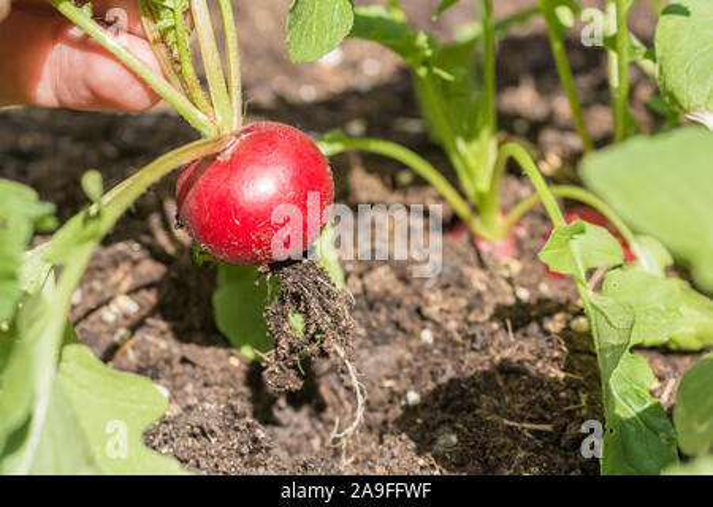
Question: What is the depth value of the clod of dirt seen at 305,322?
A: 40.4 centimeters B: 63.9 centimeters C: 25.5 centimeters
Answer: C

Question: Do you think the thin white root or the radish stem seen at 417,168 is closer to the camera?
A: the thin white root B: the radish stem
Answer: A

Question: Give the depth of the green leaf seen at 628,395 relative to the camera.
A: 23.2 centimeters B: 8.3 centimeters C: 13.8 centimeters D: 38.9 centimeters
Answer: A

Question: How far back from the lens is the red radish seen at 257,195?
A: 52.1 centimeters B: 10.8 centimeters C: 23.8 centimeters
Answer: C

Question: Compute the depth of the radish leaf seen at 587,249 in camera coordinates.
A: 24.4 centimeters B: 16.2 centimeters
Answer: A

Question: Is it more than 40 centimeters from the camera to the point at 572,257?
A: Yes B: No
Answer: B

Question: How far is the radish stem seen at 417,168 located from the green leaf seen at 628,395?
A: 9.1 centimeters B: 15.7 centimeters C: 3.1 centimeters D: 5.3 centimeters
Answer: A

